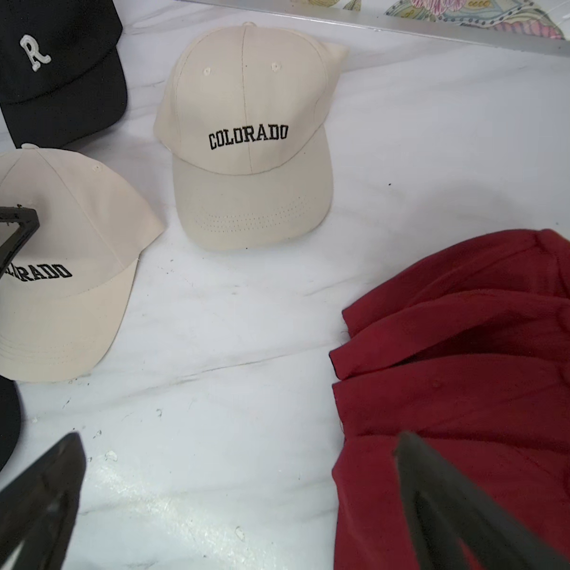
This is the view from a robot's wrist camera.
Relative to where the hand is now, is the maroon cap at (513, 260) left or right? Reply in plain English. Compared with the jaws, the maroon cap at (513, 260) is off to the right.
what sideways move puts the gripper in line with the black fabric cap at (70, 93) (inches)? Reply in plain English. Compared with the fingertips, the black fabric cap at (70, 93) sits off to the side by 8.4 in left.
Find how much the black fabric cap at (70, 93) is above or below the end effector axis, per the wrist camera. I need it in inches. Reply in plain English. Relative to where the jaws point in the wrist view, the black fabric cap at (70, 93) is 3.8 in up.
